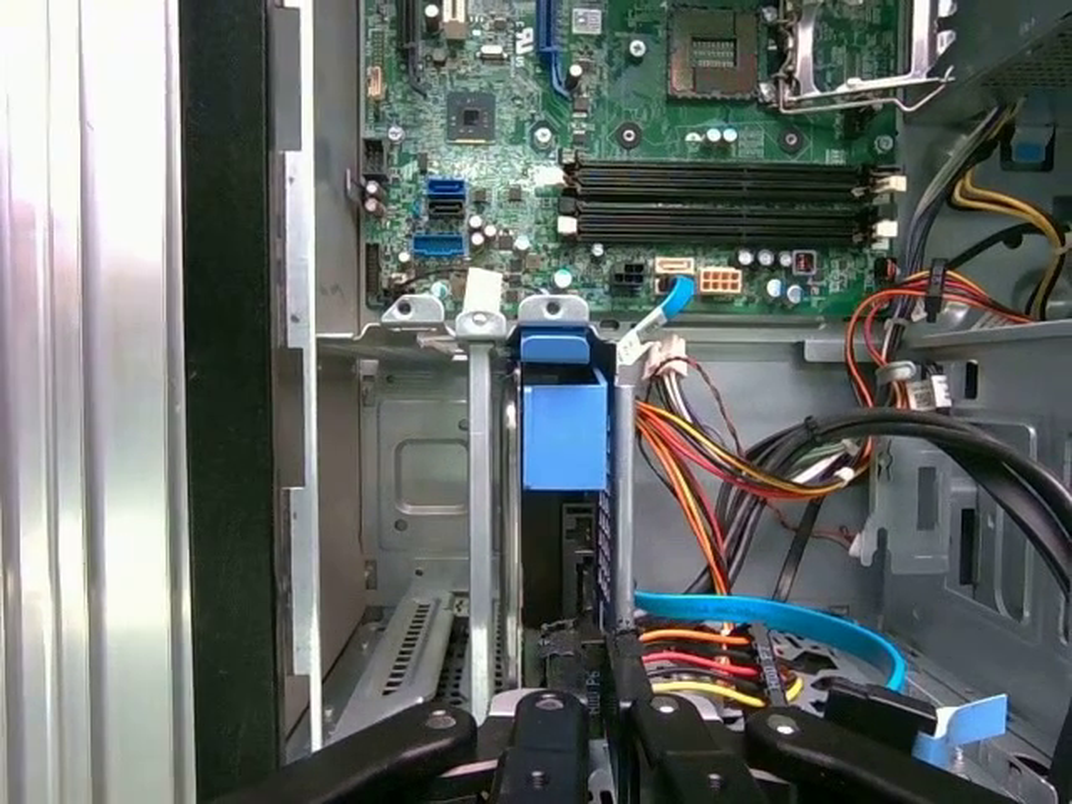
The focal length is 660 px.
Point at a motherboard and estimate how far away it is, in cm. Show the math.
Location: (593, 149)
Edges: (360, 159), (895, 159)
Size in the image = 895 - 360 = 535 px
Physical size ≈ 24.7 cm
Depth = focal length × physical size / size in the image = 660 × 24.7 / 535 = 30.5 cm
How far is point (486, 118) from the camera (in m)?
0.30
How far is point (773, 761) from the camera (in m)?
0.10
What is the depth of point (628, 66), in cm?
30.4
